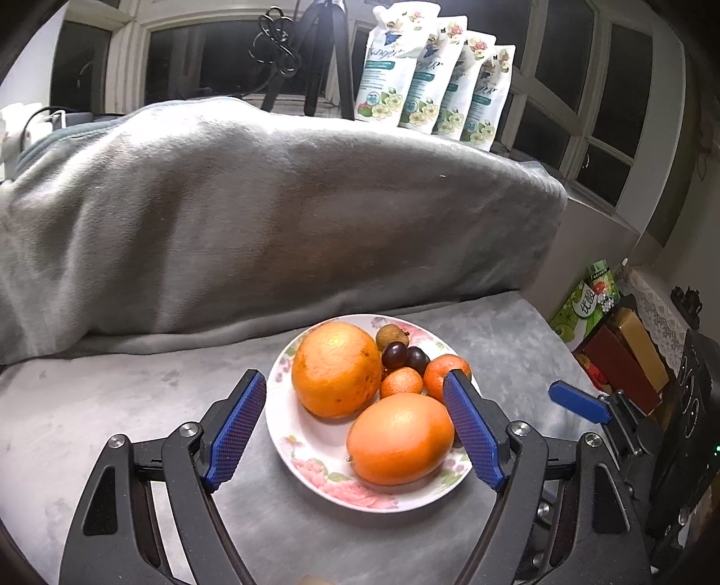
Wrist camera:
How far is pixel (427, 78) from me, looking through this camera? About 31.1 centimeters.
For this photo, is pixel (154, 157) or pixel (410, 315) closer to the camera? Pixel (154, 157).
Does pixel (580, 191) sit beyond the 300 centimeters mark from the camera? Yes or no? No.
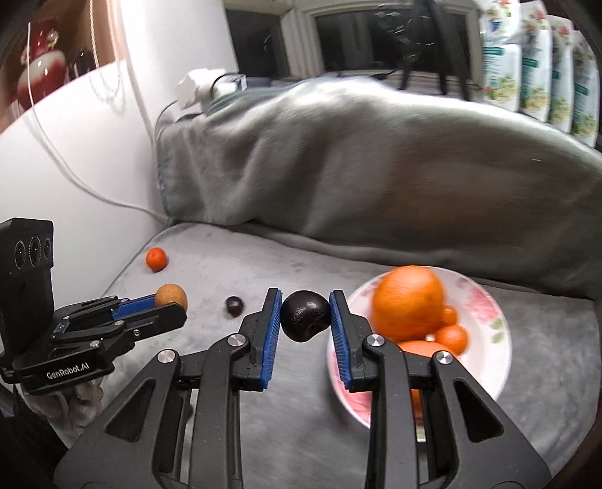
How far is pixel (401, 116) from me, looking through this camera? About 17.1 centimeters.
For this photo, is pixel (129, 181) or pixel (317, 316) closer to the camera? Pixel (317, 316).
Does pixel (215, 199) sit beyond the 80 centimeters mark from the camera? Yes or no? No.
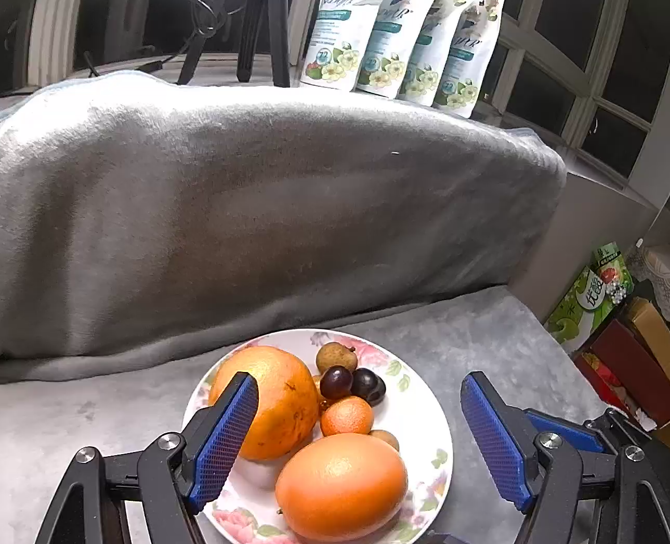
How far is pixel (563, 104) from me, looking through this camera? About 122.4 centimeters.
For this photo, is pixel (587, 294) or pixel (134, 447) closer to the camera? Pixel (134, 447).
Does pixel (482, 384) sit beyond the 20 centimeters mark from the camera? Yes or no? No.
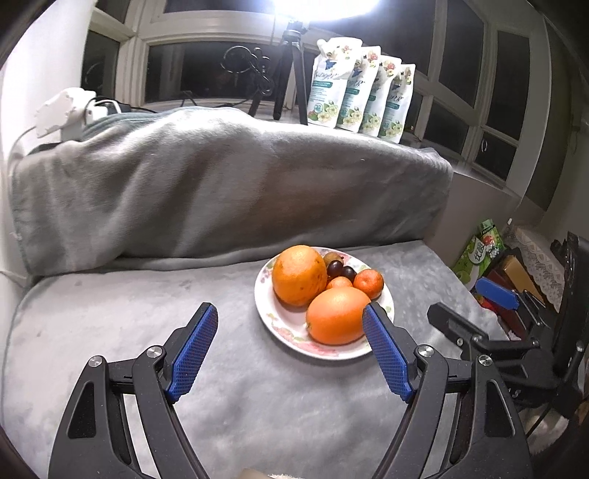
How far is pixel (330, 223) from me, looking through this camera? About 36.9 centimeters.
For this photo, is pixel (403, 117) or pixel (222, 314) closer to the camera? Pixel (222, 314).
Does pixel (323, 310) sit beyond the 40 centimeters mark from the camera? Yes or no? No.
